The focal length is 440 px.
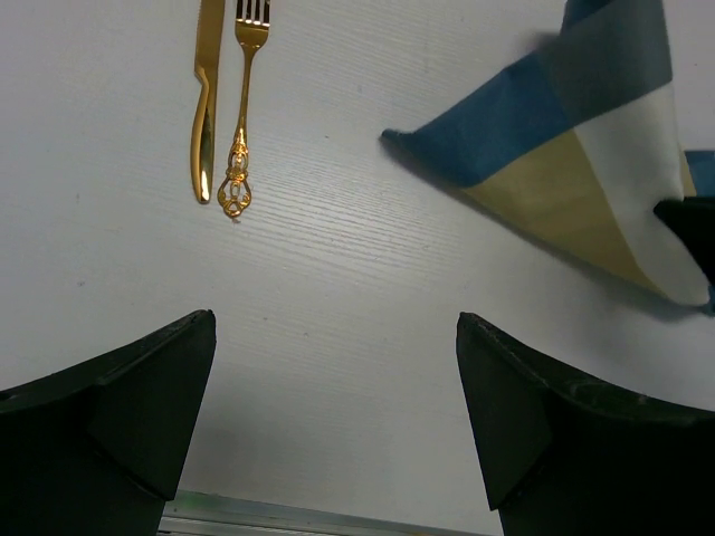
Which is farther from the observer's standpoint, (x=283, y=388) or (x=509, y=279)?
(x=509, y=279)

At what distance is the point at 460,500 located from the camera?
1.202 feet

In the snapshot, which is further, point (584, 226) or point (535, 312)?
point (535, 312)

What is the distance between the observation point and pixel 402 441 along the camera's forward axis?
1.180 ft

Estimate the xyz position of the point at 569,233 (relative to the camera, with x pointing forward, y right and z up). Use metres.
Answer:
(0.364, 0.184, 0.032)

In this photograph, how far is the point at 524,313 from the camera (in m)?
0.387

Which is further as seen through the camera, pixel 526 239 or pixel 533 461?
pixel 526 239

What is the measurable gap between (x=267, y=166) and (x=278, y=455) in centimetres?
22.7

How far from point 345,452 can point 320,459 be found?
0.069 feet

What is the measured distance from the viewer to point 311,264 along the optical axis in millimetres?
353

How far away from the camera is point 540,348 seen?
0.388 m

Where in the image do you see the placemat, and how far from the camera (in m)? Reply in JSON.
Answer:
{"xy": [581, 145], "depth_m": 0.331}

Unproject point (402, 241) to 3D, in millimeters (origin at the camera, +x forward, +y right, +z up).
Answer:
(369, 45, 26)

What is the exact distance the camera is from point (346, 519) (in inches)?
13.70

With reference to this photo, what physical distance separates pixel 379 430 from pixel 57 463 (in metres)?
0.310

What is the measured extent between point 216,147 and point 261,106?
0.050m

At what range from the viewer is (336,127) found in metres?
0.363

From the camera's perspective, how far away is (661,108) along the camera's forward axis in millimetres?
295

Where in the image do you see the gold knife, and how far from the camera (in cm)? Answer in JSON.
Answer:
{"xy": [202, 102], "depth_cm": 34.1}
